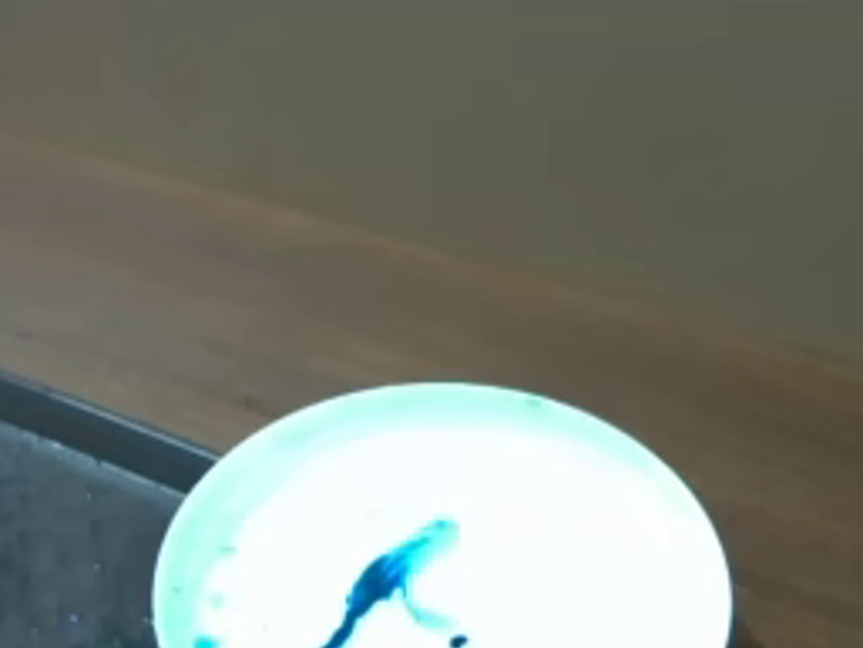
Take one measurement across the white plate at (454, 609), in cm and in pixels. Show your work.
Real size ≈ 17.8 cm
Opposite edges: (156, 609), (730, 609)
Apparent size = 730 - 156 = 574 px
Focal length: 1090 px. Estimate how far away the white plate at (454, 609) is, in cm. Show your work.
Depth = focal length · real size / apparent size = 1090 · 17.8 / 574 = 33.8 cm
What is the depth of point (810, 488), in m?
0.490
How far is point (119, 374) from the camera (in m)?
0.501
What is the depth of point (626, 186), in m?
0.630
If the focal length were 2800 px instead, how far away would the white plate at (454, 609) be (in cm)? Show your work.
Depth = focal length · real size / apparent size = 2800 · 17.8 / 574 = 86.8 cm
